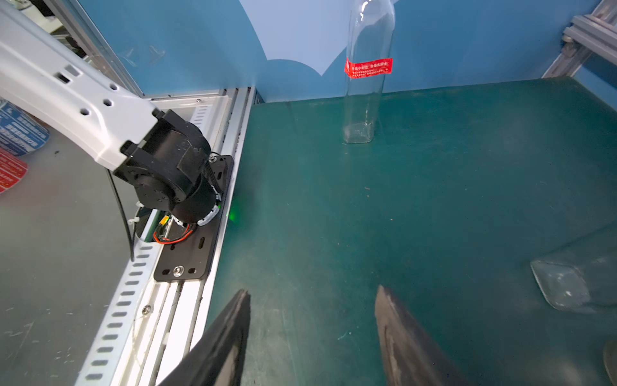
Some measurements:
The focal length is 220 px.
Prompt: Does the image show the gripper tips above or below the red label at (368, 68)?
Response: Below.

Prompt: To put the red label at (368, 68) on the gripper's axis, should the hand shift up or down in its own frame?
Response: Up.

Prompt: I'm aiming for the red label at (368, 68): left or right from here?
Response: Right.

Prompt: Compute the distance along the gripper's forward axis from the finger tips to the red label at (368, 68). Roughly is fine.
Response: 27 centimetres.

